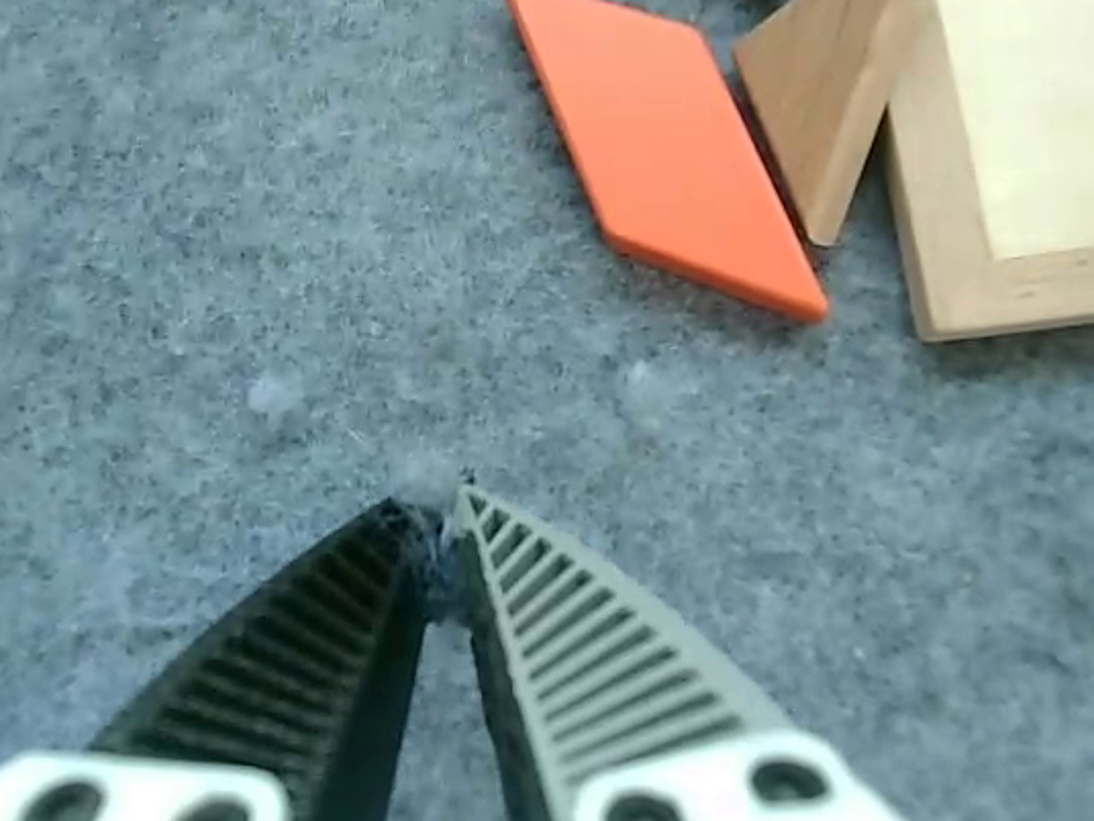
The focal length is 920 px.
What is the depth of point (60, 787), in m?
0.075
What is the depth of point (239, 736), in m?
0.087
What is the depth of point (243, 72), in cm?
17.0
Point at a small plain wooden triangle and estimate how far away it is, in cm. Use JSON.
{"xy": [823, 60], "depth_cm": 13.6}
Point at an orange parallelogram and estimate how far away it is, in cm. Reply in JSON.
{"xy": [670, 166], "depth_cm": 14.1}
